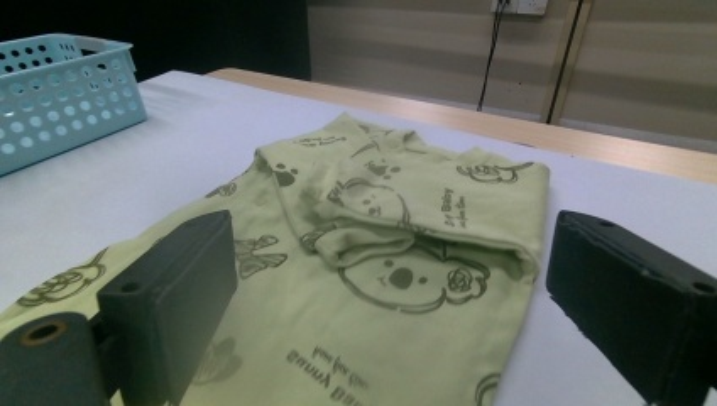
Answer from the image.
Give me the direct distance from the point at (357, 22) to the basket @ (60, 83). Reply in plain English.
About 1345 millimetres.
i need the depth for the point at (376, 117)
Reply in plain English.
The point at (376, 117) sits about 404 millimetres away.
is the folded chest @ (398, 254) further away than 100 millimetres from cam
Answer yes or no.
Yes.
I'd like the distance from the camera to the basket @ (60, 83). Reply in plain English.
It's roughly 353 millimetres from the lens.
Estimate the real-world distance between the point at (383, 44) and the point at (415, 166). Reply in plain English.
That's roughly 1351 millimetres.
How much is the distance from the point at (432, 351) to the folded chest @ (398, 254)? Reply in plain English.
Somewhere around 68 millimetres.
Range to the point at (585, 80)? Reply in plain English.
1215 millimetres from the camera.
